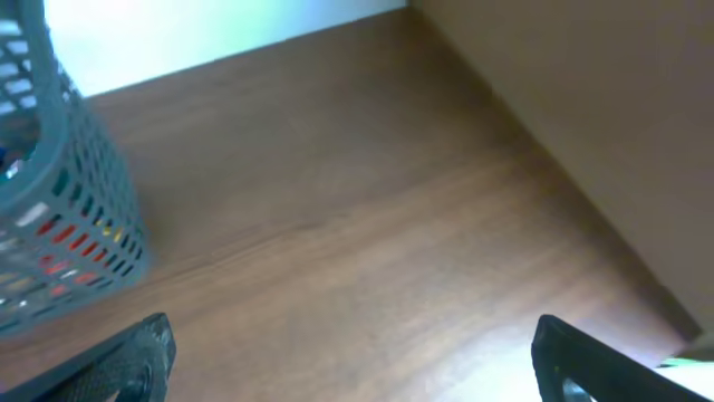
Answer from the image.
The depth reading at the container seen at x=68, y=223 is 326 millimetres.
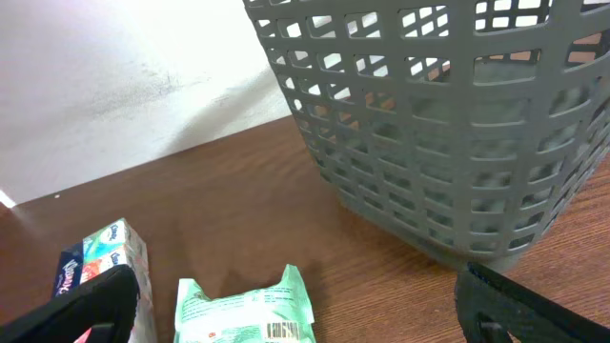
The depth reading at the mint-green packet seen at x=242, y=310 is 232 millimetres.
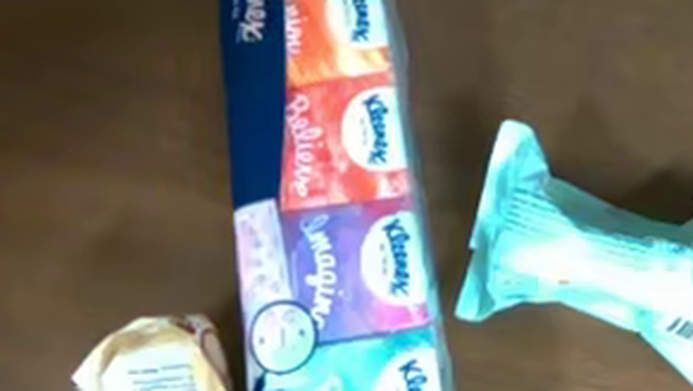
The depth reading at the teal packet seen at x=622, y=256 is 281 millimetres.
